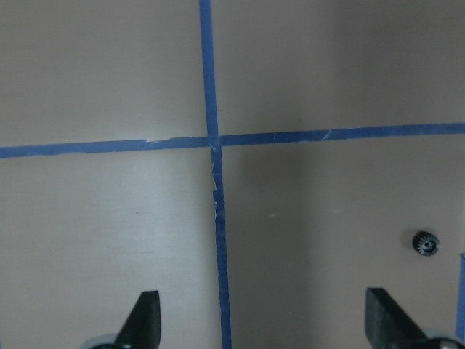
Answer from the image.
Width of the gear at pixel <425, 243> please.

That'd be about 2.6 centimetres.

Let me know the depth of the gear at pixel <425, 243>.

The gear at pixel <425, 243> sits about 32.1 centimetres away.

